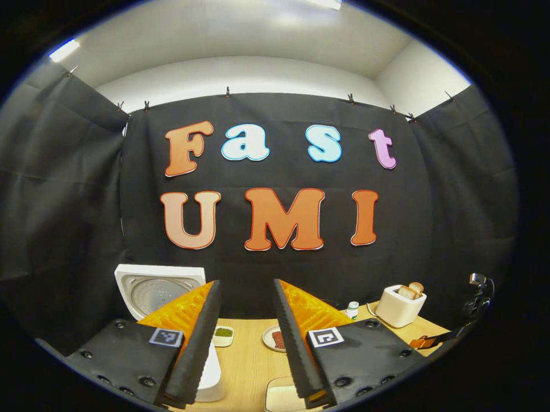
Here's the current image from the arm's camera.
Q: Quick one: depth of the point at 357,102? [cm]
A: Its depth is about 97.6cm.
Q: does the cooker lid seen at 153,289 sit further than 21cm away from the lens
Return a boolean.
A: true
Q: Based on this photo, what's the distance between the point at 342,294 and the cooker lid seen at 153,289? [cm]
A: 87.8cm or so.
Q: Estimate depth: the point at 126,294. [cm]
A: Maybe 31.1cm.
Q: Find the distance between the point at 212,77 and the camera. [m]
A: About 0.963m from the camera.
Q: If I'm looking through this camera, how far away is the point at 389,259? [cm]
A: Looks like 86.7cm.
